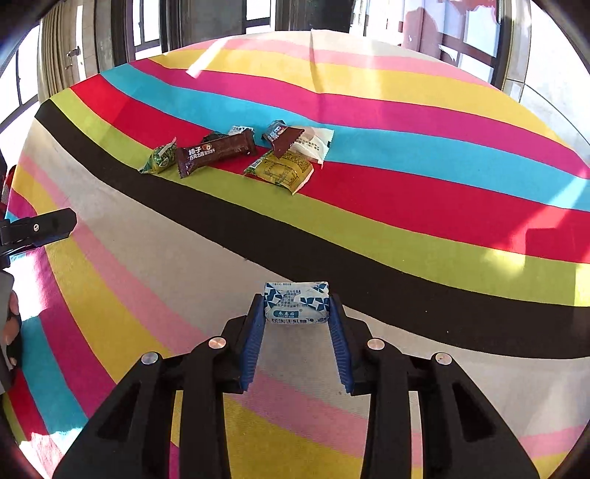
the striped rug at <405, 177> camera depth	20.4 cm
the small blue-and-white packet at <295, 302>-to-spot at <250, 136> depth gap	13.9 cm
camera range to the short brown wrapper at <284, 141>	20.2 cm
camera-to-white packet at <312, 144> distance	23.2 cm
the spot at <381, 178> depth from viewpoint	21.3 cm
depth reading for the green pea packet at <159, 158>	21.1 cm
